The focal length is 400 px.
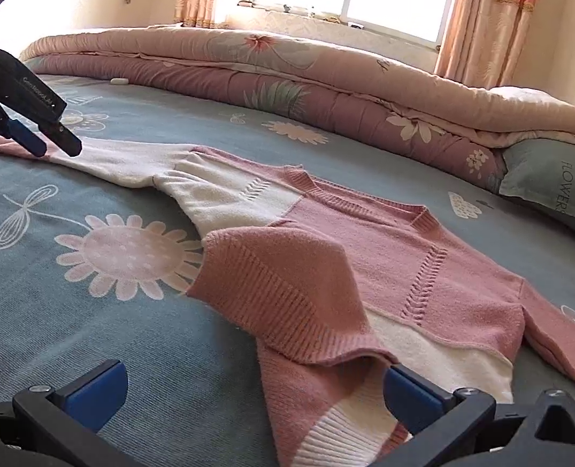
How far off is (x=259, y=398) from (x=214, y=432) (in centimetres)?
3.9

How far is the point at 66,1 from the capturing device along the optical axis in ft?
5.706

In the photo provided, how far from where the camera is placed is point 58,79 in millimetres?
1042

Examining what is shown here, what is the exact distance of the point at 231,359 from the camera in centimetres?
25.5

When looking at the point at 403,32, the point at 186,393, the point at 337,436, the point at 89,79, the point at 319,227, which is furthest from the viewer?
the point at 403,32

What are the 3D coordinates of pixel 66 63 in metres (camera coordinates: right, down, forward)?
(-0.738, -0.607, 1.131)

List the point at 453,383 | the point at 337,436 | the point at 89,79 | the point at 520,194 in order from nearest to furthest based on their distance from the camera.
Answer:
the point at 337,436 < the point at 453,383 < the point at 520,194 < the point at 89,79

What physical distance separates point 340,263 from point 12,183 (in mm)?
399

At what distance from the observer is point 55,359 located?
0.214 metres

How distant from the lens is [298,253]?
24.5 cm

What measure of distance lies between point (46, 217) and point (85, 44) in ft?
3.576

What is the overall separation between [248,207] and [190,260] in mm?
128

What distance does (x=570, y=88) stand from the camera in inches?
64.92

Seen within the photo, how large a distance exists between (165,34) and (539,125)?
3.474 ft

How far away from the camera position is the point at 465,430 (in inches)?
2.72

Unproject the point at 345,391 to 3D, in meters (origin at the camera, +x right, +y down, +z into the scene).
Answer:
(0.036, 0.093, 0.223)

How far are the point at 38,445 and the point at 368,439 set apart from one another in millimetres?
179

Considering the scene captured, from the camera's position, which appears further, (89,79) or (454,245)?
(89,79)

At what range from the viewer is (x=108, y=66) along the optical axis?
1.089 metres

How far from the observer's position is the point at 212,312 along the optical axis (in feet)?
0.959

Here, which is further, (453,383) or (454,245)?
(454,245)

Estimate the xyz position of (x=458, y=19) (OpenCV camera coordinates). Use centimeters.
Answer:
(102.2, -128.5, 196.9)

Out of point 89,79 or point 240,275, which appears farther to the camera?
point 89,79
